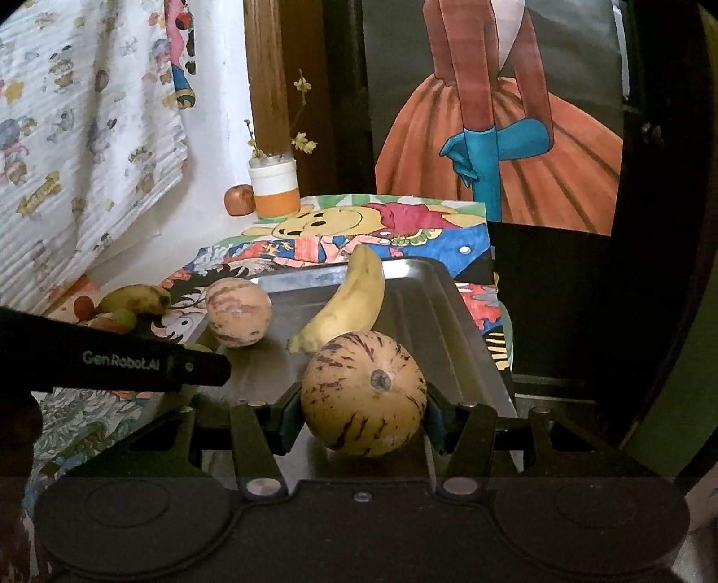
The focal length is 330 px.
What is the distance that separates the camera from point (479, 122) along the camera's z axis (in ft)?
2.065

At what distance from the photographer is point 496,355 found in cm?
20.6

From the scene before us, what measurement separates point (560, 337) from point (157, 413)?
95.1 centimetres

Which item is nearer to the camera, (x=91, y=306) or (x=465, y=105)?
(x=91, y=306)

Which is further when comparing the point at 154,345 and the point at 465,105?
the point at 465,105

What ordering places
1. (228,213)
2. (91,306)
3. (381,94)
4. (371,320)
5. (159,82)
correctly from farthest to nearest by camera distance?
(381,94) → (228,213) → (159,82) → (91,306) → (371,320)

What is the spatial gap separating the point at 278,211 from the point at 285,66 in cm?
29.8

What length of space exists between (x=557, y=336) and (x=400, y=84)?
2.545 ft

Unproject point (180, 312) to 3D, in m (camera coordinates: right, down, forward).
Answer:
(-0.179, 0.004, 0.296)

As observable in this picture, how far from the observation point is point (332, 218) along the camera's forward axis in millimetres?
513

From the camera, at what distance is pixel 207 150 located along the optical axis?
1.810ft

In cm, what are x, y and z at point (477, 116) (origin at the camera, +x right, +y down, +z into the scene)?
(25.4, -42.5, 62.5)

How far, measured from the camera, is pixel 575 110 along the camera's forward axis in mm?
531

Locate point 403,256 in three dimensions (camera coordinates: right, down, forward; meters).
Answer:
(0.038, -0.049, 0.312)

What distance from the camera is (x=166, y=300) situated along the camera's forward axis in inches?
11.06

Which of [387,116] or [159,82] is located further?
[387,116]

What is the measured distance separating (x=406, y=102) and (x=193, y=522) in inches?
31.77

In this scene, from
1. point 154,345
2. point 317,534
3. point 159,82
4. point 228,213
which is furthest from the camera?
point 228,213

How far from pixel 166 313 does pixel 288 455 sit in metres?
0.222

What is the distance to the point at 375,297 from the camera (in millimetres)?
239

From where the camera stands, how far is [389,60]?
610mm

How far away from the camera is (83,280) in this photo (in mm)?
344

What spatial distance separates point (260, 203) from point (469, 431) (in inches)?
21.52
